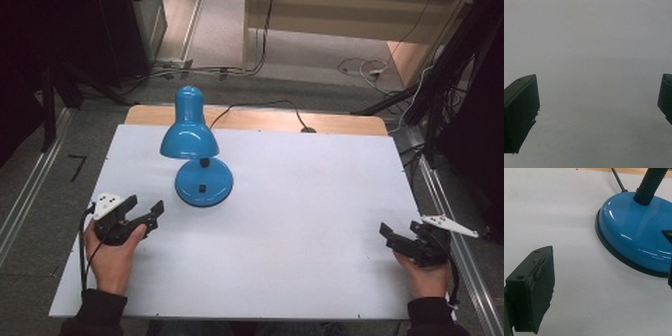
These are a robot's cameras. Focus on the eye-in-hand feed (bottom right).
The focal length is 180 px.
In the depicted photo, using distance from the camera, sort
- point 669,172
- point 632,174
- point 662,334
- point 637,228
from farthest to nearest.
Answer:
point 669,172 > point 632,174 > point 637,228 > point 662,334

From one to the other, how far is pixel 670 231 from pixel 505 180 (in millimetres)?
235

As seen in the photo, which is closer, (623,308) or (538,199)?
(623,308)

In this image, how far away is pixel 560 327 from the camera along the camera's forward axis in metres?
0.13

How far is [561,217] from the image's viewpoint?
0.23 m

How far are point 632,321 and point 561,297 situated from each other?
0.206ft

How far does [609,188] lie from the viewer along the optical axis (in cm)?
30.8

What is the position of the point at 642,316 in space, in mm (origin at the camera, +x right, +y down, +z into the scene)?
(47, 55, 150)

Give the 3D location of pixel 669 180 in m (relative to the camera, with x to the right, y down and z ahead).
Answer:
(0.178, -0.156, 0.386)

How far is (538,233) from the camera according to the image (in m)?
0.20

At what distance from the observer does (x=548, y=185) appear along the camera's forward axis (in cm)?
27.6

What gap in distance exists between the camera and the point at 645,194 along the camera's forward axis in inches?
8.95

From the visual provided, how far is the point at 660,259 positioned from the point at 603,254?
0.06 metres

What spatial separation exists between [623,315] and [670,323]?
43mm

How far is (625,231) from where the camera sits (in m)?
0.19

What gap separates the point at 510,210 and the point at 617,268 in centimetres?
14.4

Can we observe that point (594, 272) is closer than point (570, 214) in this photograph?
Yes

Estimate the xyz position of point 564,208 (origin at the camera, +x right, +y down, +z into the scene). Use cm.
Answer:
(-3.1, -5.7, 24.0)

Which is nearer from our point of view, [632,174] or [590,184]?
[590,184]

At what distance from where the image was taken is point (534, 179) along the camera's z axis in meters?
0.28

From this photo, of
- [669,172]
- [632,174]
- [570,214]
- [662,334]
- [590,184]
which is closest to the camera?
[662,334]

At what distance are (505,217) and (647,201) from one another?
175mm

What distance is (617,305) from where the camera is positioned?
0.15 metres
